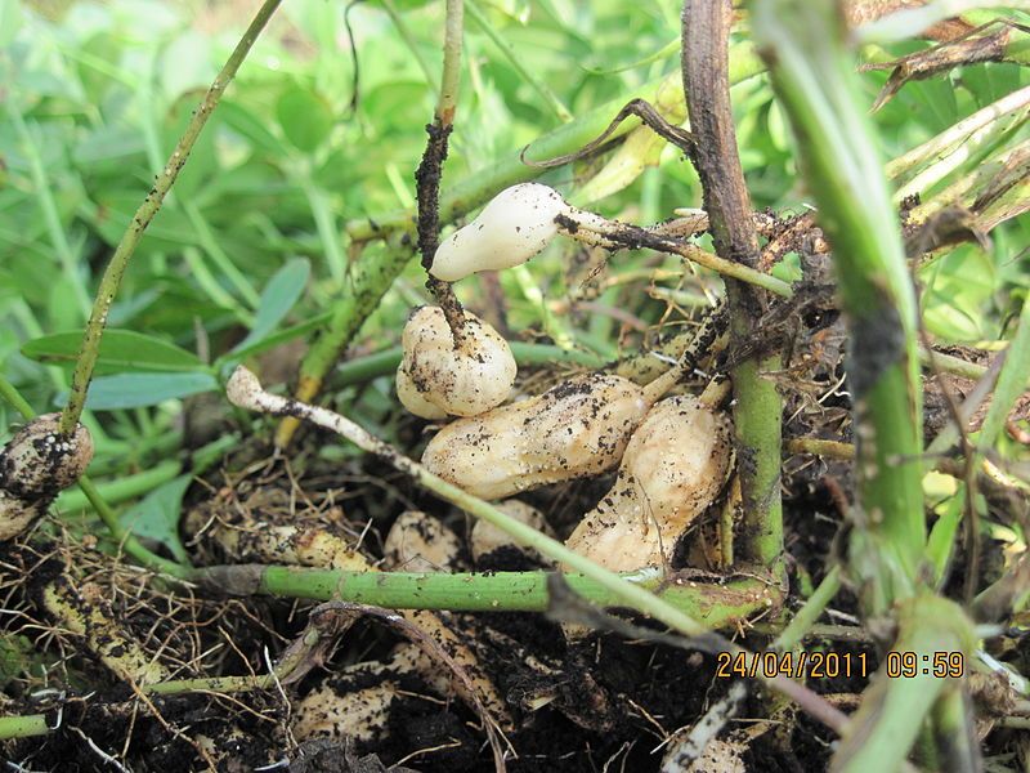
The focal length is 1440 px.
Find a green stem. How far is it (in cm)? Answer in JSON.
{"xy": [491, 591], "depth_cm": 21.1}
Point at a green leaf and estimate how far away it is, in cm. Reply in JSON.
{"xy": [115, 352], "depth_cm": 27.2}
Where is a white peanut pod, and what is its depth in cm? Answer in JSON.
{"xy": [541, 438], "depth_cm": 22.8}
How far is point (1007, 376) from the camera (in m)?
0.19
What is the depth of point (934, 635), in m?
0.17
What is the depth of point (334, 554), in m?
0.24
